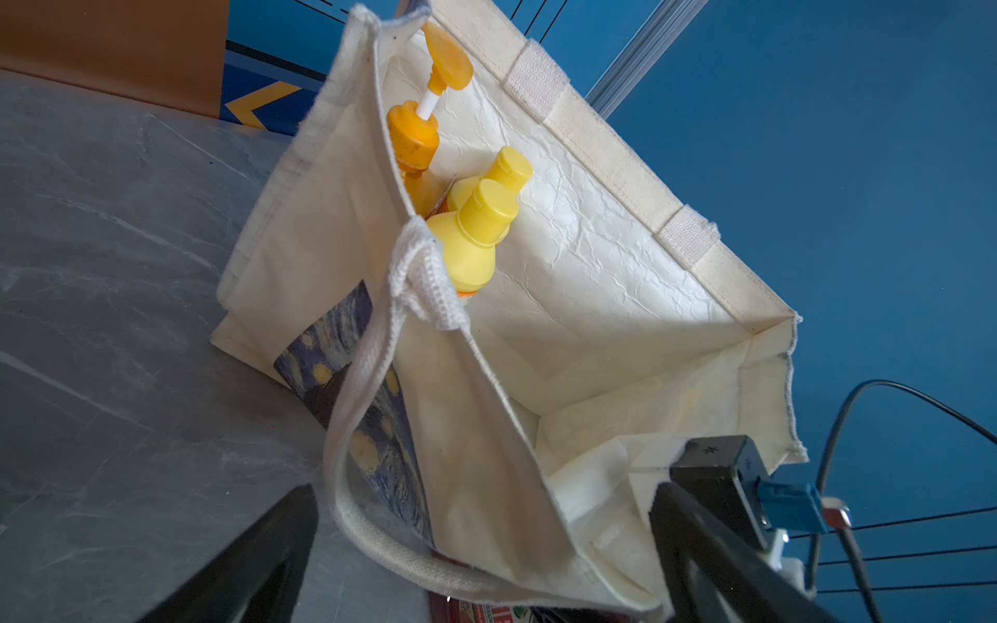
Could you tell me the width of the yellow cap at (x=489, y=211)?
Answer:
Around 0.027 meters.
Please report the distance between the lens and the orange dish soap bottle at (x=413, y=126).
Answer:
Around 0.215 meters.
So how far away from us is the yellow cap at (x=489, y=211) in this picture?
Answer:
Around 0.201 meters.
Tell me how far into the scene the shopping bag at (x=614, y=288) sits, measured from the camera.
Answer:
Around 0.306 meters.
